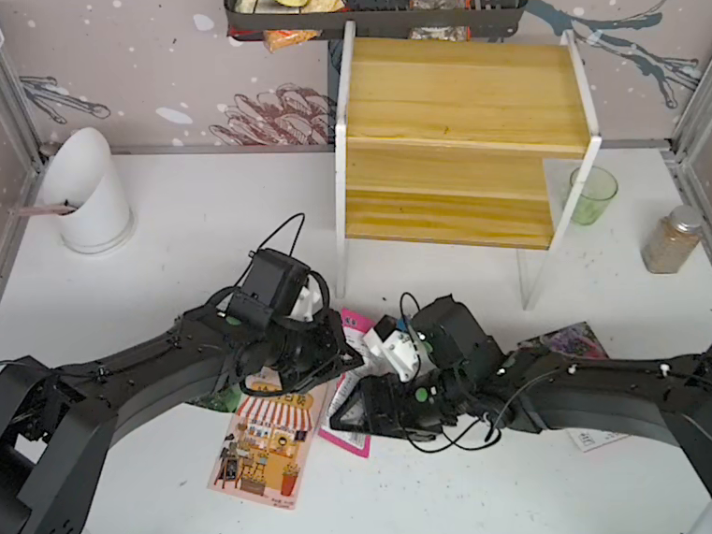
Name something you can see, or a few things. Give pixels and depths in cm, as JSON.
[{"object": "white utensil holder cup", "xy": [79, 169], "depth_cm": 106.0}, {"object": "brown spice jar", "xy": [673, 240], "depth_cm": 99.9}]
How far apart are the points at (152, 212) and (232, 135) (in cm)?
21.8
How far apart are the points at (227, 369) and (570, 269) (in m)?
0.64
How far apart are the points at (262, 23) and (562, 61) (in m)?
0.40
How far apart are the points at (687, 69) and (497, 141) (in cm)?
63.0
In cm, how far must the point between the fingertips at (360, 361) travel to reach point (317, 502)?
17.9
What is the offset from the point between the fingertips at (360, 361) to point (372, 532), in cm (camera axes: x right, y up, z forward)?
1.2, -19.5, -5.2
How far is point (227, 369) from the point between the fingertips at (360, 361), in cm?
27.3
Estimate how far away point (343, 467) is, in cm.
86.9
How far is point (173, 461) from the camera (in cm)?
86.8
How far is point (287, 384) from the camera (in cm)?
81.7
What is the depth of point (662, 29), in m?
1.12
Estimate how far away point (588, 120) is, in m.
0.77
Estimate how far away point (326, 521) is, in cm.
82.9
